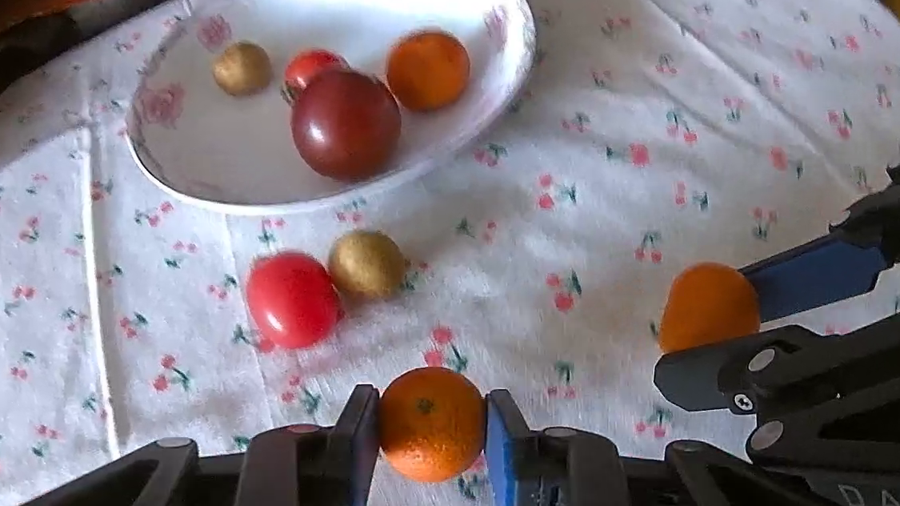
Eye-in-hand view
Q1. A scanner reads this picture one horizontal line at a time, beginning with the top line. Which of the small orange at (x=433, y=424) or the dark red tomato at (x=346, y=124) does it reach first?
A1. The dark red tomato.

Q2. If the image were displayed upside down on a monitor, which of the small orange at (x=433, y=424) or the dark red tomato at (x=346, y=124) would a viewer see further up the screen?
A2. The small orange.

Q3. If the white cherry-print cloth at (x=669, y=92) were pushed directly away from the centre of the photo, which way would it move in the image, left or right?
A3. Right.

